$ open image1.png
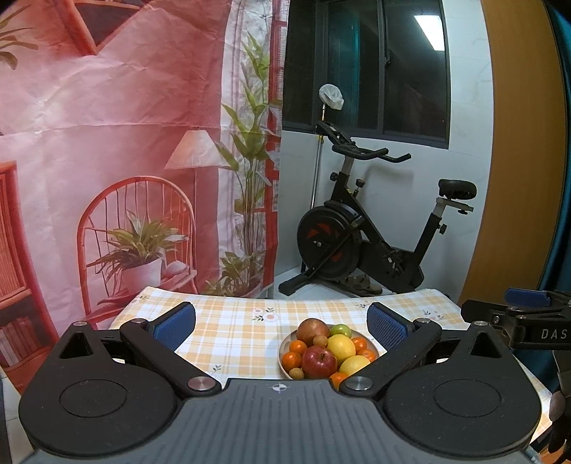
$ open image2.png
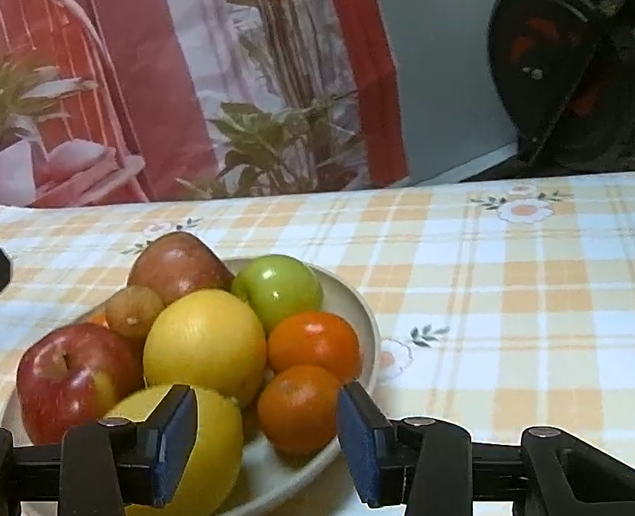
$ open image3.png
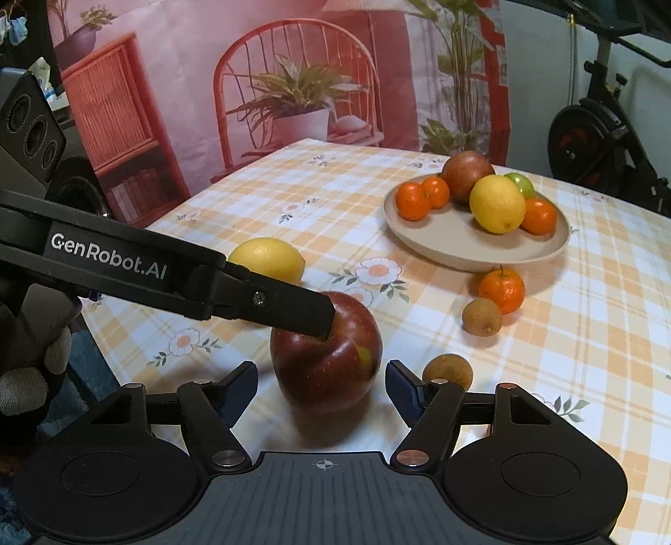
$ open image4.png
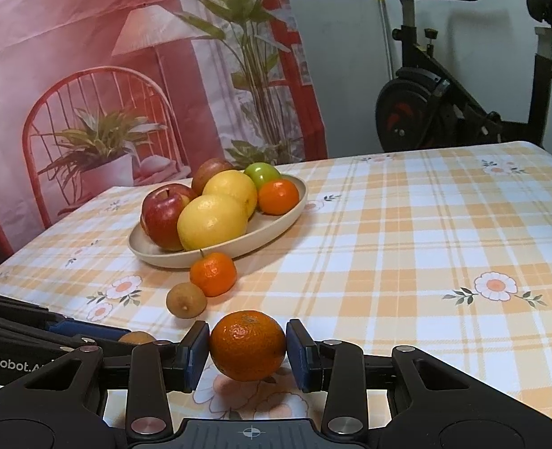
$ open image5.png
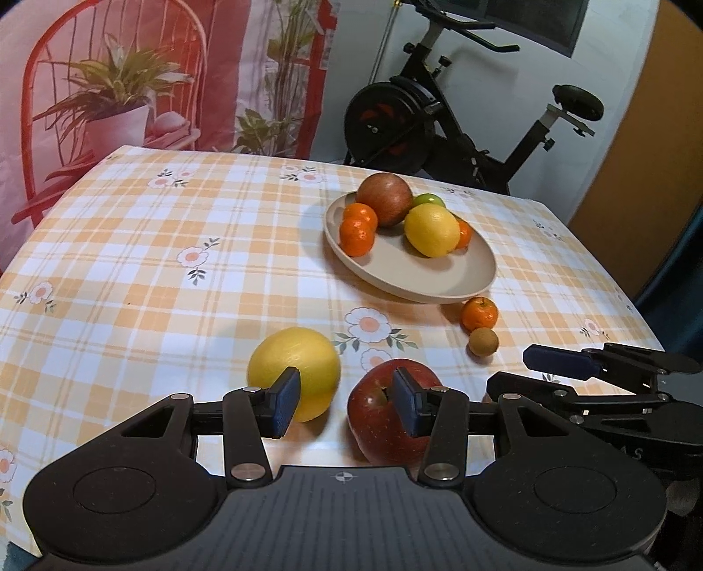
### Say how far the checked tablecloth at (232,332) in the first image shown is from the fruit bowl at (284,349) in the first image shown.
0.13 metres

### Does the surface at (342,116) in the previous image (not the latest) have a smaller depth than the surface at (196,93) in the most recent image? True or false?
false

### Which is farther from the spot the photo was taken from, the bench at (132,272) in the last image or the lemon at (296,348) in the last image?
the bench

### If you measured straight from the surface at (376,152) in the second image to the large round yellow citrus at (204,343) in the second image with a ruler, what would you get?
0.86 metres

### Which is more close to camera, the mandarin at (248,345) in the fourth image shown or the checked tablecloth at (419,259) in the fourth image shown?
the mandarin

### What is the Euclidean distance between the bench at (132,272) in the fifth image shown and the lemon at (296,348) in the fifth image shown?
0.19 metres

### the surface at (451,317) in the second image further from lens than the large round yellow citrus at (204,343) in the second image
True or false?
true

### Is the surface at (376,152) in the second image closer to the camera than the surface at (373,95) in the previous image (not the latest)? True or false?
true

